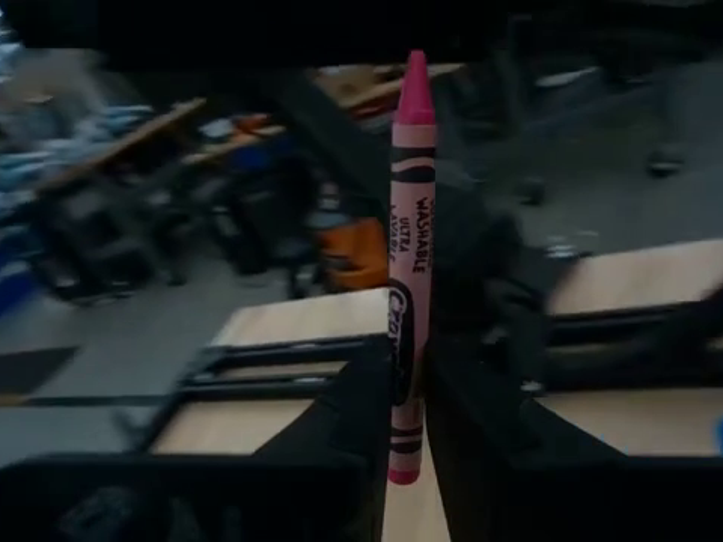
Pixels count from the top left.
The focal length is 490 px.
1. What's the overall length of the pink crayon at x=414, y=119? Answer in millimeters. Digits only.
88
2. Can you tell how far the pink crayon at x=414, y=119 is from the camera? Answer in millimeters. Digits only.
88
